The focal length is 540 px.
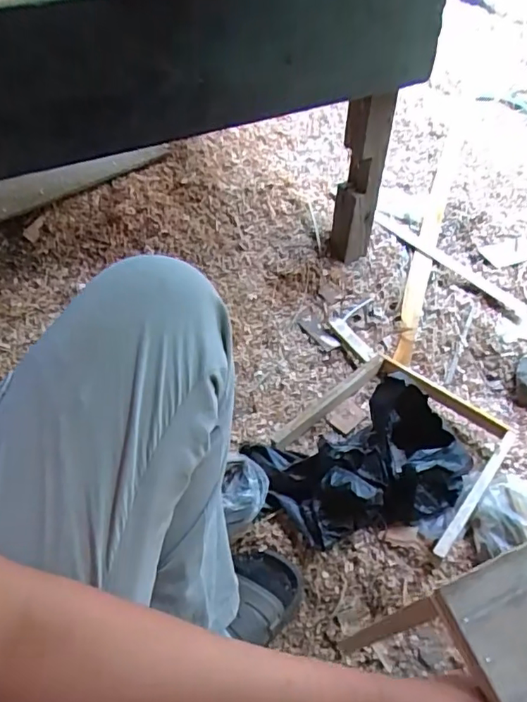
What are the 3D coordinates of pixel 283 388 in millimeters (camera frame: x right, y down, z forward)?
(35, 66, 949)

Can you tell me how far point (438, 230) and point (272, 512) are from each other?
31.16 inches

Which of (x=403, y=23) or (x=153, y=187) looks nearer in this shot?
(x=403, y=23)

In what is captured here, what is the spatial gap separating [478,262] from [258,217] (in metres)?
0.486

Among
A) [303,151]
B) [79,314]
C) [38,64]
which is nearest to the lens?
[79,314]

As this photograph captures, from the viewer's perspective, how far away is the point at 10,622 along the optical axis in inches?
11.72

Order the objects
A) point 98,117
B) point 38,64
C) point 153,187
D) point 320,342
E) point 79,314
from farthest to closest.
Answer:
point 153,187 → point 320,342 → point 98,117 → point 38,64 → point 79,314

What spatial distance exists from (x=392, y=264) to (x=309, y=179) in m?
0.336

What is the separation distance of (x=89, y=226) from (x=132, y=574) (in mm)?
786

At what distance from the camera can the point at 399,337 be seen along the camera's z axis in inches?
39.40

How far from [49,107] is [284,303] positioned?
549mm

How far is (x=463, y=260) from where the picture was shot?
1.164 meters

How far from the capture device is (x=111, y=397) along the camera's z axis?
39.1cm

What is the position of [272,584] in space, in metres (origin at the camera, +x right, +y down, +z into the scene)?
(0.011, 0.299, 0.691)

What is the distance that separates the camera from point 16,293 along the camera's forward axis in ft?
3.200

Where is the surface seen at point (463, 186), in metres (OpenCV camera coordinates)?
(0.515, -0.424, 1.393)

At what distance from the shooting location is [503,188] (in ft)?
4.522

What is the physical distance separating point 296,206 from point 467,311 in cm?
43.5

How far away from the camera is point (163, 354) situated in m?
0.412

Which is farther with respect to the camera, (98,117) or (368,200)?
(368,200)

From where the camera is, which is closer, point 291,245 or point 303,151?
point 291,245

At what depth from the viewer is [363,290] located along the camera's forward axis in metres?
1.082

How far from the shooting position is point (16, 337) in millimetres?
942
